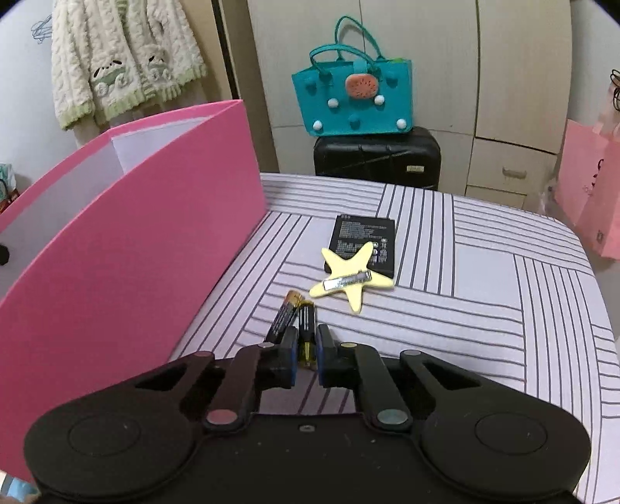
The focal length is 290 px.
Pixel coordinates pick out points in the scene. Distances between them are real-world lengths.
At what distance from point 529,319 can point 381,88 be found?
2.233ft

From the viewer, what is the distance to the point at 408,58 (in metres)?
0.66

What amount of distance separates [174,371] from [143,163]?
10.9cm

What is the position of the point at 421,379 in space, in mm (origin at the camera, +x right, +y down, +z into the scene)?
(32, 30, 70)

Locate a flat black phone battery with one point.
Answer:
(362, 239)

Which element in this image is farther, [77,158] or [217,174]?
[77,158]

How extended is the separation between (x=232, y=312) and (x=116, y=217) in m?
0.10

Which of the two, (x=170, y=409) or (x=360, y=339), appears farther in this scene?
(x=360, y=339)

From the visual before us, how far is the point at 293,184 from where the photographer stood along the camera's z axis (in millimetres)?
307

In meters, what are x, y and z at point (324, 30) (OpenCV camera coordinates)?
(0.060, -0.726, 0.656)

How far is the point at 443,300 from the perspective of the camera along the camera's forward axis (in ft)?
0.59

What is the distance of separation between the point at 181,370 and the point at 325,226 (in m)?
0.19

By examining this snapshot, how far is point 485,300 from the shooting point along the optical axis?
17.3 cm

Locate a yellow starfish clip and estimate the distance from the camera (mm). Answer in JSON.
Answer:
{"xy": [350, 277], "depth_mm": 185}

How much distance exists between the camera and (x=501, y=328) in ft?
0.51

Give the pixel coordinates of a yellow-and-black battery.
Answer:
(304, 330)

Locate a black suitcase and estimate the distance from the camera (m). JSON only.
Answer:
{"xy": [376, 158], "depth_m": 0.715}

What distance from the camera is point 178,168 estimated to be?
0.15m

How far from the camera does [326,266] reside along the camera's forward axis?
0.676 feet

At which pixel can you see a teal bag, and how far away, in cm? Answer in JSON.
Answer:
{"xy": [353, 104], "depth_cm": 67.0}

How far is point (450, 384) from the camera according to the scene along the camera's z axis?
0.237 ft

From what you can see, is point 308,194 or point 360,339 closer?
point 360,339
